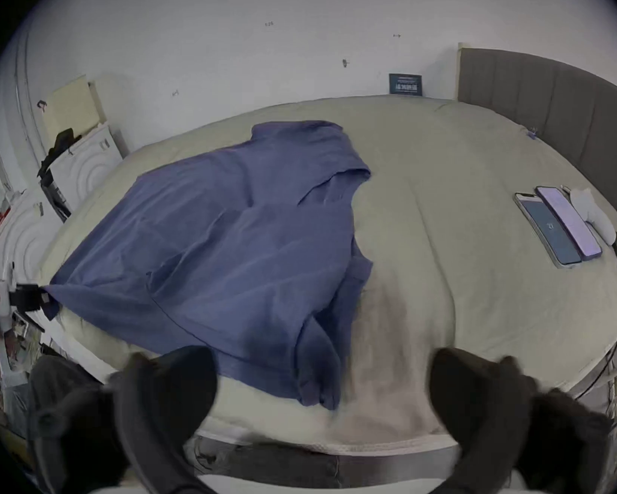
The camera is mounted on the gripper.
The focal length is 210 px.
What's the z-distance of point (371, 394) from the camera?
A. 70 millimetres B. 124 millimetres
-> B
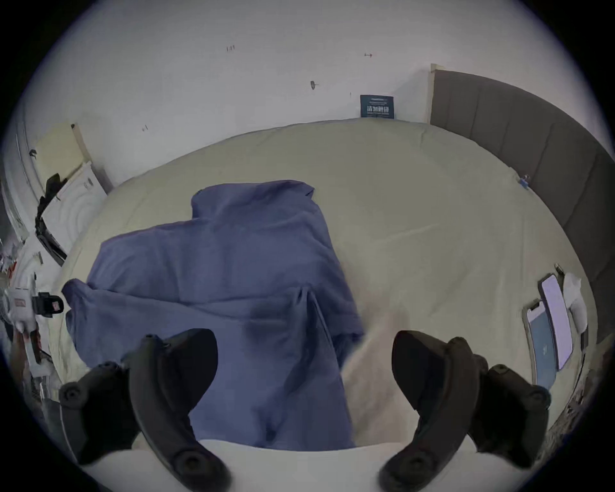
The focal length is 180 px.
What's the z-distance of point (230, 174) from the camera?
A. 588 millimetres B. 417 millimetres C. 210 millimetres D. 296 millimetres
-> B
